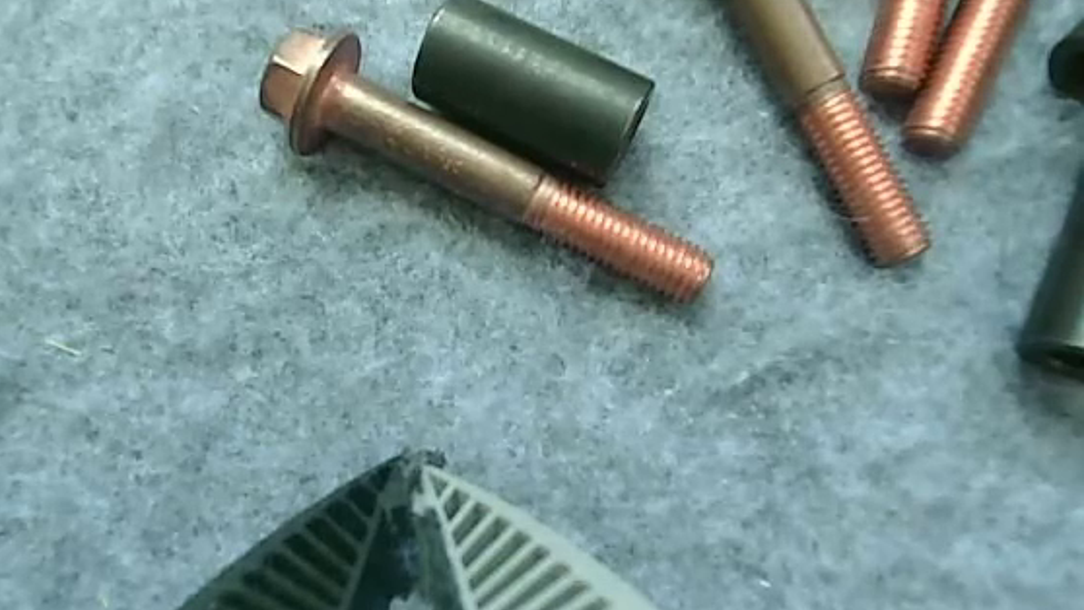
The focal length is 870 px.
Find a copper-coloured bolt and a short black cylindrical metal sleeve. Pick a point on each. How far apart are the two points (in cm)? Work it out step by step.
Copper-coloured bolt: at (987, 20), depth ≈ 13.4 cm
Short black cylindrical metal sleeve: at (511, 82), depth ≈ 13.2 cm
Difference in the image plane ≈ 7.4 cm
Depth difference = 13.4 − 13.2 = 0.2 cm
Total distance = √(difference in the image plane² + depth difference²) = √(7.4² + 0.2²) = 7.4 cm
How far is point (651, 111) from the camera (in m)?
0.144
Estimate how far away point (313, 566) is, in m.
0.106
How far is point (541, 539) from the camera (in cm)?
11.0
